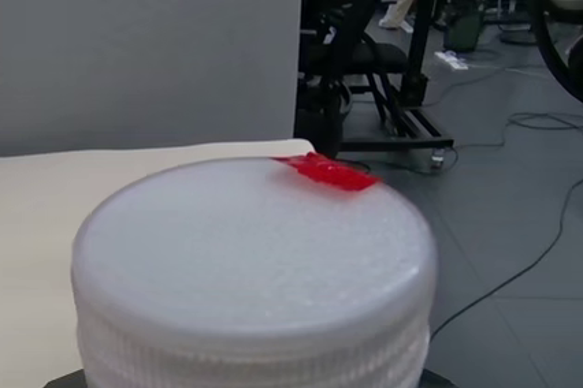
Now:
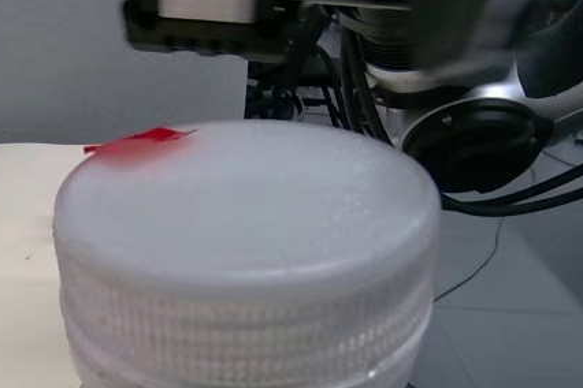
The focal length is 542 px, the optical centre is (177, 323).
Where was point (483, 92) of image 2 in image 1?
moved
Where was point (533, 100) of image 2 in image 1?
moved
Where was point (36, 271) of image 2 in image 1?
hidden
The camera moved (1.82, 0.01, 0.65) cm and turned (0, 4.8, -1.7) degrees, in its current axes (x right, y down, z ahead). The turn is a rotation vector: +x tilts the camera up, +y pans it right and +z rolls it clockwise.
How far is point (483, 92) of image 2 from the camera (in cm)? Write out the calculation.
In image 1: it moved, so can't triangulate
Estimated depth ≈ 25.1 cm
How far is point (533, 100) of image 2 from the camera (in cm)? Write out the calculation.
In image 1: it moved, so can't triangulate
Estimated depth ≈ 25.1 cm
